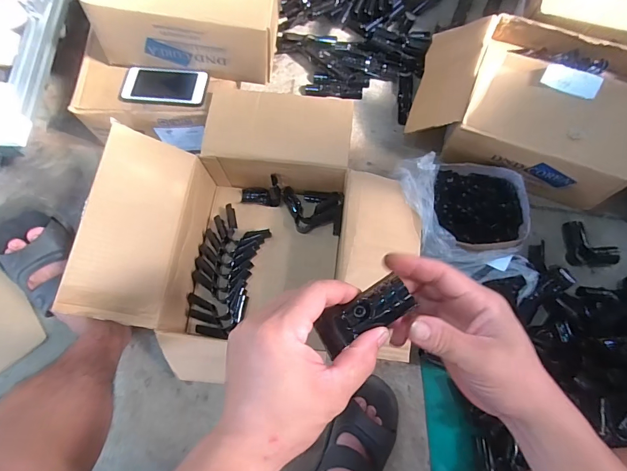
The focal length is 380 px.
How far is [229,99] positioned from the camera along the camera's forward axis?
700 mm

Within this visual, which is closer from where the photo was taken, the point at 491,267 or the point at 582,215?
the point at 491,267

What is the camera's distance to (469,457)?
608 mm

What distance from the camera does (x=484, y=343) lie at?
0.281 metres

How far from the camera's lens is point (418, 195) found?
64.4 centimetres

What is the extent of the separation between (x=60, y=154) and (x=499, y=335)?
3.014 ft

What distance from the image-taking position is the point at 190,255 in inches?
27.40

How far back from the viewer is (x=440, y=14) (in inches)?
37.18

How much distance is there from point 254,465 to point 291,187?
560 mm

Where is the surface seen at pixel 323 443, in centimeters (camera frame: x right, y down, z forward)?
(1.7, 34.9, 62.8)

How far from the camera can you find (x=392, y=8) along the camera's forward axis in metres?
0.920

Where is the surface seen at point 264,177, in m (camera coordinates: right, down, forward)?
(-0.095, -0.112, 0.725)

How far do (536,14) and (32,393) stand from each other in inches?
41.67

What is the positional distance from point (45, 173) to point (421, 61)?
0.871 metres

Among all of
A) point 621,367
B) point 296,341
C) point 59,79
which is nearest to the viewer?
point 296,341

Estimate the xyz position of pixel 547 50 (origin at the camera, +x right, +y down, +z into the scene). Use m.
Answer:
(0.493, -0.390, 0.791)

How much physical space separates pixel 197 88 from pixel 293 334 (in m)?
0.631

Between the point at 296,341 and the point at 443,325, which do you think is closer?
the point at 296,341

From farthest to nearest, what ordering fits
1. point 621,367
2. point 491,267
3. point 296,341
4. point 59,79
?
point 59,79 → point 491,267 → point 621,367 → point 296,341

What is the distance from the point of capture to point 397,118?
849 mm

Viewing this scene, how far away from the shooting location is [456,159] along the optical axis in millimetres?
756

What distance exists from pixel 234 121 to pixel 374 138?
0.315m
